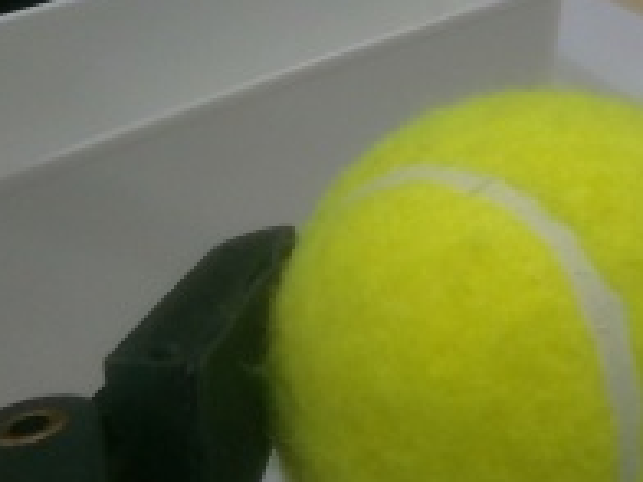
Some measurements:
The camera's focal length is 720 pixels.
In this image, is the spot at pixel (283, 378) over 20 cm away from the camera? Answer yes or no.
No.

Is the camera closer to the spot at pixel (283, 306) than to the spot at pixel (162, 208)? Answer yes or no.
Yes.

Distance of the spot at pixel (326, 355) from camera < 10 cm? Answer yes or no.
Yes.

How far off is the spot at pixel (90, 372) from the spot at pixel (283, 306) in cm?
17.6

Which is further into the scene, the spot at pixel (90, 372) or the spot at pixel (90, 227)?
spot at pixel (90, 372)

